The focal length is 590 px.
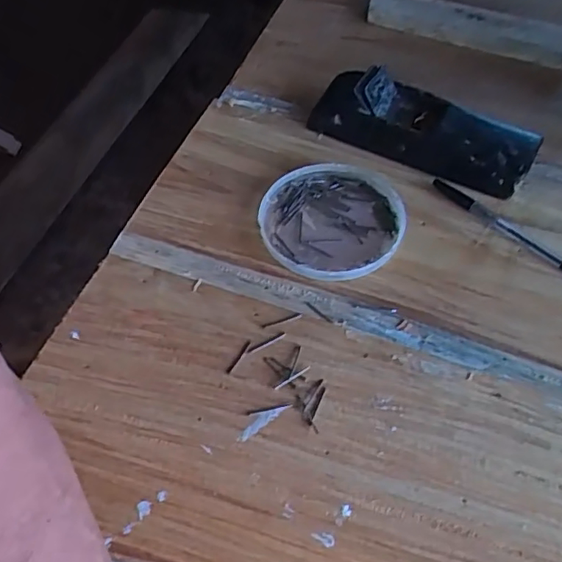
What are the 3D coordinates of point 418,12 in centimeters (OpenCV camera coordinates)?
(15.8, -30.7, 67.2)

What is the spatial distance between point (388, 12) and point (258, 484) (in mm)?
545

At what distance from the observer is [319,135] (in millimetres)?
574

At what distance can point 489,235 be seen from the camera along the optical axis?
1.637ft

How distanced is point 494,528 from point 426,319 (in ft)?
0.508

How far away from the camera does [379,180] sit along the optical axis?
1.777 feet

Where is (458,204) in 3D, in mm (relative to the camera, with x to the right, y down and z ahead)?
(157, -68, 517)

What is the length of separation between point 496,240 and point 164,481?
0.327m

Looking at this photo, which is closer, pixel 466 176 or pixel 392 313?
pixel 392 313

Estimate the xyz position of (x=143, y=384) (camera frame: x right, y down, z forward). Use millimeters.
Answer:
(-100, 75, 425)

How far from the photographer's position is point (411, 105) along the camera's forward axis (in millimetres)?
551

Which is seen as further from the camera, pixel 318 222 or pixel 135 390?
pixel 318 222

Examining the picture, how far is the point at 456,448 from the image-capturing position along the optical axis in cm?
39.4

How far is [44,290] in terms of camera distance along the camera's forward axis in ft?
4.572

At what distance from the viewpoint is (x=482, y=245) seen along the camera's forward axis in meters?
0.494

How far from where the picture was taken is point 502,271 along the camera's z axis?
1.569 feet

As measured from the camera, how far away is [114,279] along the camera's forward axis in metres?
0.482

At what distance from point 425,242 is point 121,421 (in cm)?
28.2

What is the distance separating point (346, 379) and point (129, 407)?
156 mm

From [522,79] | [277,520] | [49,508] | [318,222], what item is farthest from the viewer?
[522,79]

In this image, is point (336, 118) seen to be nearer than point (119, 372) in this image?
No

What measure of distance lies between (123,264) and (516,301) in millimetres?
320

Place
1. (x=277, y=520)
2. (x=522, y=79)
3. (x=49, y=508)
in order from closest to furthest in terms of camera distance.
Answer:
(x=49, y=508) → (x=277, y=520) → (x=522, y=79)
